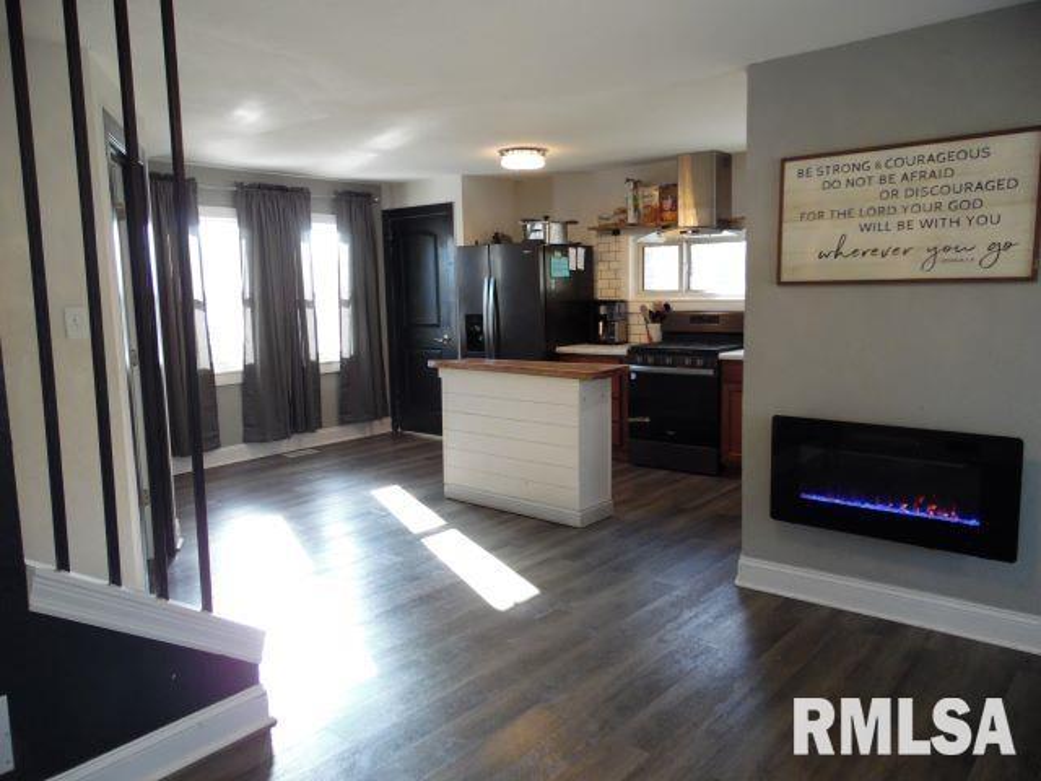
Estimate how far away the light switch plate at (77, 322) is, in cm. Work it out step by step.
Endpoints: (76, 305), (76, 339)
True size ≈ 12.8 cm
Apparent size = 339 - 305 = 34 px
Focal length ≈ 760 px
Depth = focal length * true size / apparent size = 760 * 12.8 / 34 = 286.1 cm
